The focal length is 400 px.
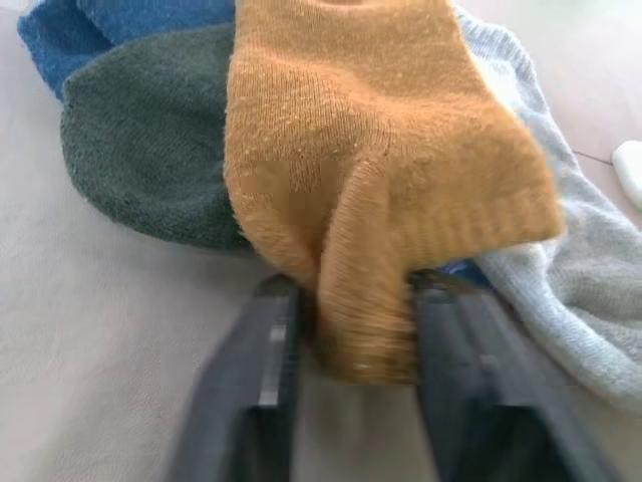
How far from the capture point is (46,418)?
7.9 centimetres

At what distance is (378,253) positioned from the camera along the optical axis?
0.262 feet

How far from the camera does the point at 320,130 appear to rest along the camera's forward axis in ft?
0.287

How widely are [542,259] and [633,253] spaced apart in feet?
0.151

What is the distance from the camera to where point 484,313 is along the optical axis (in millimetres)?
68

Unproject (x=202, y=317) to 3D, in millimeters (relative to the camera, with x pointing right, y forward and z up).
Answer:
(-27, 96, -18)

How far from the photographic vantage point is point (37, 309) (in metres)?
0.090

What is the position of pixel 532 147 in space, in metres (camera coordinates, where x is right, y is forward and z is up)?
(0.050, 0.090, 0.022)

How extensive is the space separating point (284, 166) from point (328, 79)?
3.1 cm

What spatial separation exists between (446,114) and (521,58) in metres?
0.120

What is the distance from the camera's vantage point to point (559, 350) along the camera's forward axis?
0.101 metres

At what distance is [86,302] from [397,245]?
0.073m

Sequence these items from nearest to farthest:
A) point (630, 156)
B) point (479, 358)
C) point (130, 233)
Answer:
point (479, 358), point (130, 233), point (630, 156)

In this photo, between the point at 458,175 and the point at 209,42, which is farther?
the point at 209,42

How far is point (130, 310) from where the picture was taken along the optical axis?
0.094 m

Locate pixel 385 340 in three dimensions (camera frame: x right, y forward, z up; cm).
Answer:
(1.4, 7.8, -2.0)

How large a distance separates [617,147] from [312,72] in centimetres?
17.2

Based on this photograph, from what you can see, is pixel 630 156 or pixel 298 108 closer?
pixel 298 108

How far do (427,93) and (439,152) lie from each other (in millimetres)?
32

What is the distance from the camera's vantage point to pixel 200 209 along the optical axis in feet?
0.322

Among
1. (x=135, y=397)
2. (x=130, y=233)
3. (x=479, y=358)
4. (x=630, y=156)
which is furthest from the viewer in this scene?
(x=630, y=156)

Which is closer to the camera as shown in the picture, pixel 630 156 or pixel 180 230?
pixel 180 230

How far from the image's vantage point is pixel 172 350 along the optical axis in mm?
91
